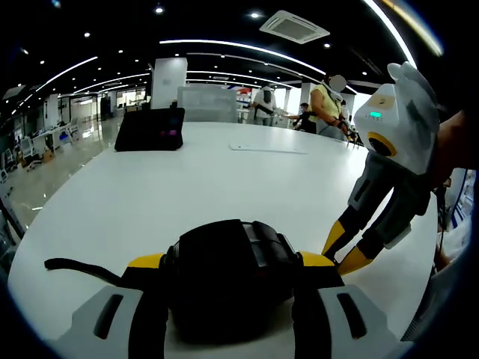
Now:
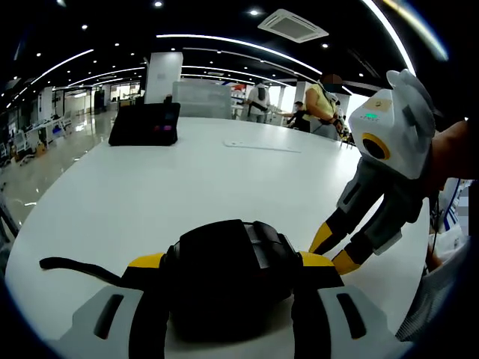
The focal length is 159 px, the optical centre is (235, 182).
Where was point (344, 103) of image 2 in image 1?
[350, 103]
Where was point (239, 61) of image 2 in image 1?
[243, 65]
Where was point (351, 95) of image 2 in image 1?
[356, 94]
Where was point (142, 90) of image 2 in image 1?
[148, 96]
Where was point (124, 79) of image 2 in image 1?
[130, 86]
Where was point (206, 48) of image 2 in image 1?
[210, 53]
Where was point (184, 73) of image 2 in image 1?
[189, 78]
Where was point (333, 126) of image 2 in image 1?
[338, 129]
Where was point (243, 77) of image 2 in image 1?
[248, 80]
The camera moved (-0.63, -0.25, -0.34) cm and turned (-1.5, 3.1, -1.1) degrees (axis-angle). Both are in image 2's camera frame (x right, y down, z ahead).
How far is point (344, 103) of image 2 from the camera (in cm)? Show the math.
In image 1: (350, 103)
Lens distortion: too large to triangulate
Depth by eye ≈ 470.5 cm
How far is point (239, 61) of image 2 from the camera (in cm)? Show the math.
In image 1: (243, 65)
Lens distortion: too large to triangulate
Depth by eye ≈ 461.2 cm
